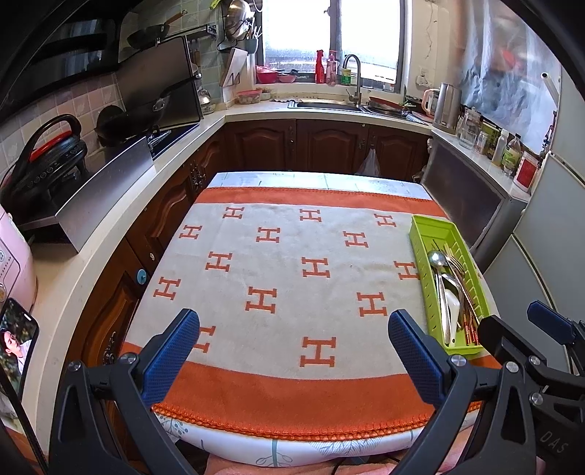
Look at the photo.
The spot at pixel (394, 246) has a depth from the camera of 42.5 cm.
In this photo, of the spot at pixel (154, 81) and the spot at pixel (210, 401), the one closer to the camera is the spot at pixel (210, 401).
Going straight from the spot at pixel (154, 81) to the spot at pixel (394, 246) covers 115.5 cm.
